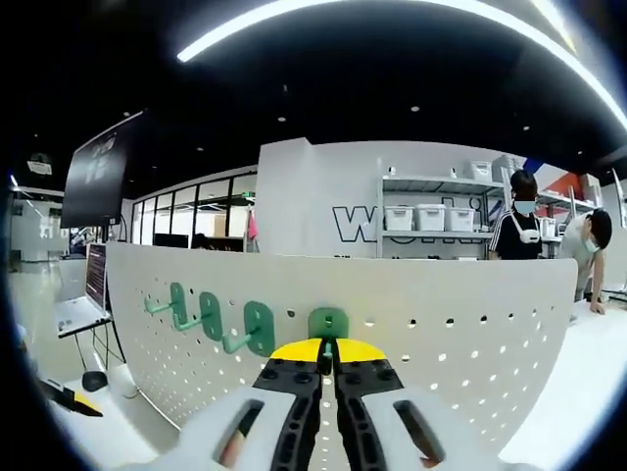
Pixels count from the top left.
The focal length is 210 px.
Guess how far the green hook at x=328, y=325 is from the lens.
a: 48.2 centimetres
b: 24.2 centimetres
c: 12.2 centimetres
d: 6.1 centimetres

c

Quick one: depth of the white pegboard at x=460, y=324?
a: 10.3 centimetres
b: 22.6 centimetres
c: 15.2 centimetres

a

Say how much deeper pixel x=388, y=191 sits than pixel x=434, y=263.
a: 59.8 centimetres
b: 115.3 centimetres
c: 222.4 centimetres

c

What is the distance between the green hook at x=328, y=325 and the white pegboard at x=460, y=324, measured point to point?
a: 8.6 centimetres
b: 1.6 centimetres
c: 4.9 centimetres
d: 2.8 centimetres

a

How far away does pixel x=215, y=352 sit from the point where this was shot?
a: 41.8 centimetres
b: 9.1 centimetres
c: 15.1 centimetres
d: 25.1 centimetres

c

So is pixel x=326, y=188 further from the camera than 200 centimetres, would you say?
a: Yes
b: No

a

